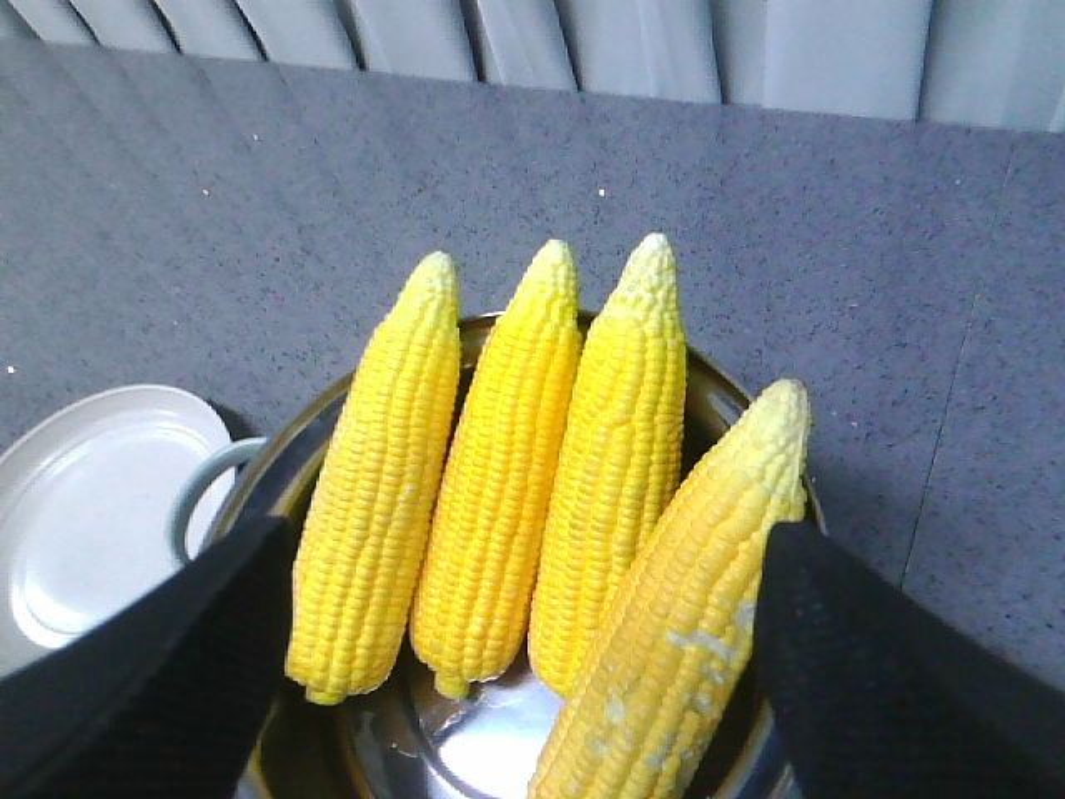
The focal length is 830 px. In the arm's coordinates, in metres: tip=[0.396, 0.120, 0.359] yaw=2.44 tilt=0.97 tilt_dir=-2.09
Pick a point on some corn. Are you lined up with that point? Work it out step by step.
Corn: at (360, 553)
Where the gripper would land if lowered straight down: (652, 766)
Error right in the image ≈ -0.108 m
Error up in the image ≈ 0.077 m
Image right, in the arm's axes = (cos(yaw), sin(yaw)) = (cos(2.44), sin(2.44)) = (-0.764, 0.645)
Image up, in the arm's axes = (-sin(yaw), cos(yaw)) = (-0.645, -0.764)
Move = error right × image right + error up × image up = -0.108 × (-0.764, 0.645) + 0.077 × (-0.645, -0.764) = (0.033, -0.128) m
New position = tip + move = (0.396, 0.120) + (0.033, -0.128) = (0.429, -0.008) m
Distance to move = √(0.033² + (-0.128)²) = 0.132 m
Lined up (within 0.02 m)? 0.132 ≥ 0.02, so no
